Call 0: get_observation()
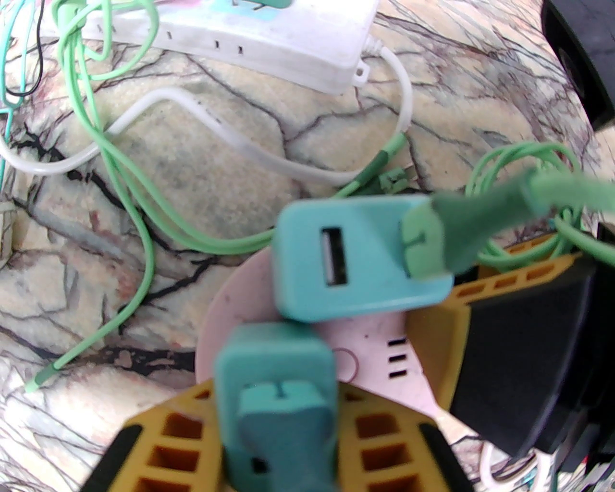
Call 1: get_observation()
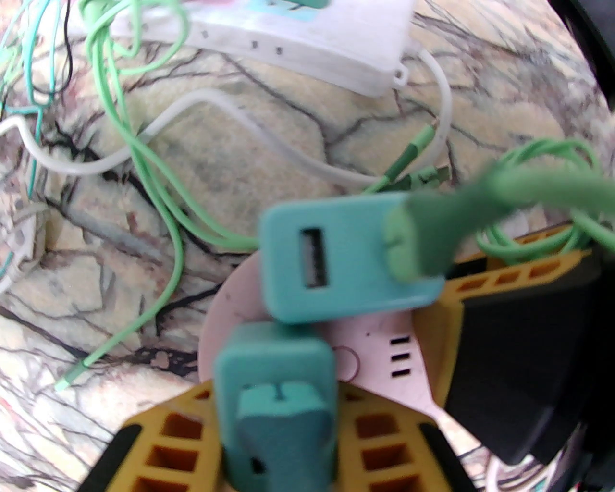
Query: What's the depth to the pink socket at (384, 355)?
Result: 3.9in
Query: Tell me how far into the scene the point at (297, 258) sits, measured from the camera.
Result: 2.6in
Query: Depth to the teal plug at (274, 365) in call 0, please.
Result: 2.5in
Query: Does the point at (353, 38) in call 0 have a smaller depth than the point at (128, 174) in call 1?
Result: yes
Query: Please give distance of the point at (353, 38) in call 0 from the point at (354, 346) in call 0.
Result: 5.2in
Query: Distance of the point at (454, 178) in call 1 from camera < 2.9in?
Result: no
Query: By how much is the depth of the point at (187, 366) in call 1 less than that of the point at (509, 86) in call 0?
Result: 1.3in
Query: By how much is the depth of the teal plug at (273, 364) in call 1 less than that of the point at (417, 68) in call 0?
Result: 4.0in
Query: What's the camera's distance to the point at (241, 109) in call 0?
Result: 5.9in
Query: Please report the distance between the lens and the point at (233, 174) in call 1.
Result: 5.7in
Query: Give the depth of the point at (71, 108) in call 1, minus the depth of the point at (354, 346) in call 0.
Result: 2.0in
